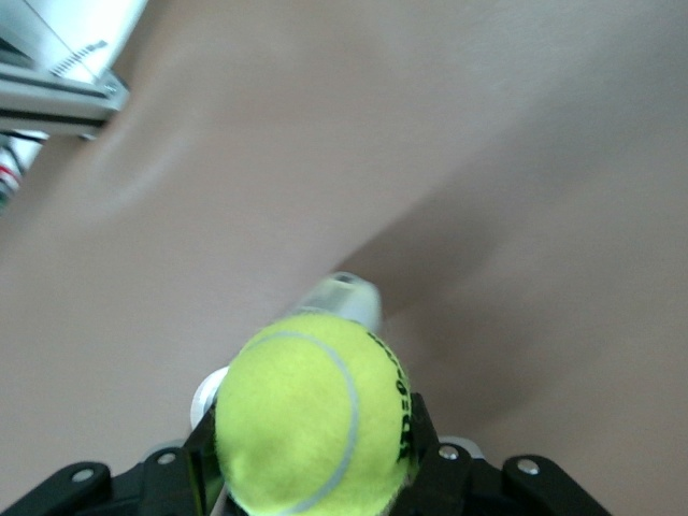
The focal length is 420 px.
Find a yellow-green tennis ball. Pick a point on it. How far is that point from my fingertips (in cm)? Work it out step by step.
Where the fingertips would meet: at (319, 411), depth ≈ 16.4 cm
Yellow-green tennis ball: at (314, 405), depth ≈ 12.1 cm
Forward = object depth - fingertip depth = 12.1 - 16.4 = -4.3 cm
Right of the fingertips ≈ 0.1 cm
Down from the fingertips ≈ -1.7 cm
Straight-line distance = sqrt(forward^2 + right^2 + down^2) = sqrt((-4.3)^2 + 0.1^2 + (-1.7)^2) = 4.6 cm
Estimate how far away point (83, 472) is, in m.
0.10
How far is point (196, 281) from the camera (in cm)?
45.3
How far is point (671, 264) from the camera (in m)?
0.34
